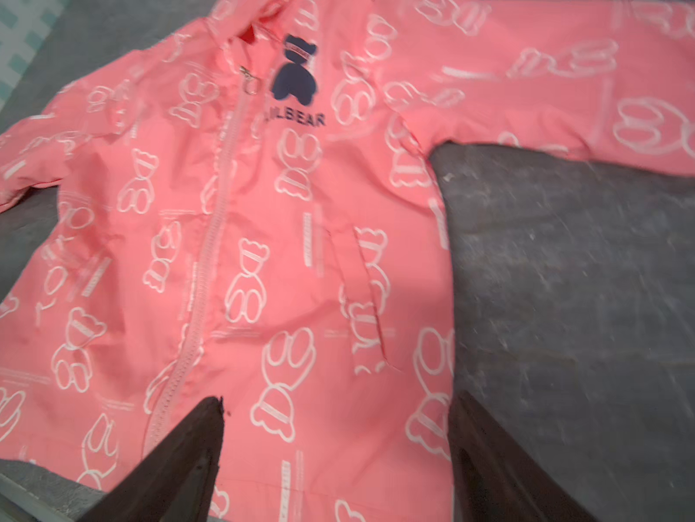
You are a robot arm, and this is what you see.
[request] If I tell you to grab whichever is farther left in the image, which do you take, the sleeve at x=617, y=82 or the navy bear logo at x=293, y=80?
[reply] The navy bear logo
[request] Is less or more of the fabric at x=238, y=269 found on the photo's left half than on its right half?
[reply] More
[request] In which direction, leftward or rightward from the camera, would a sideways sweep of the navy bear logo at x=293, y=80 bring it into contact with the sleeve at x=617, y=82?
[reply] Rightward
